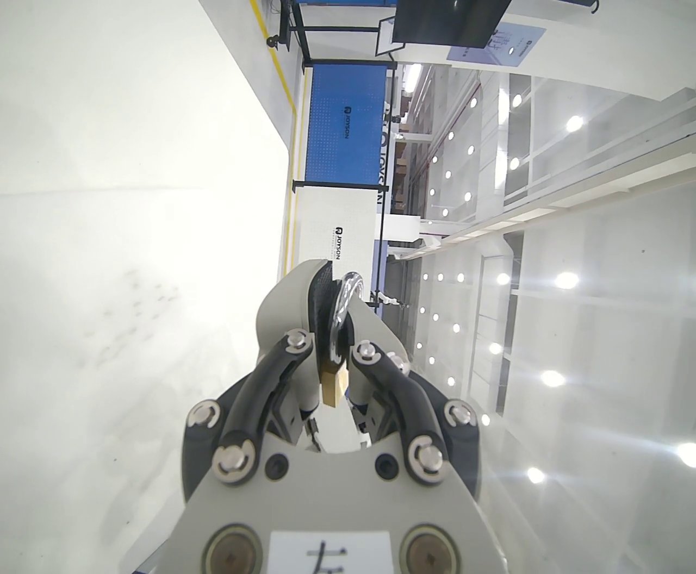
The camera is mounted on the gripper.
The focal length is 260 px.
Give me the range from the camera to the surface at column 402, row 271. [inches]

372.4

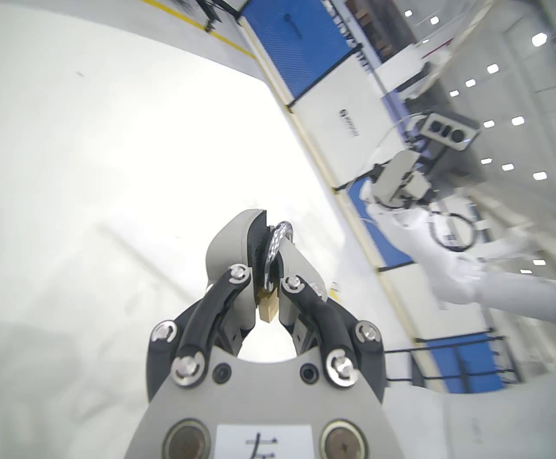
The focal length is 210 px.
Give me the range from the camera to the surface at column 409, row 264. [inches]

140.1

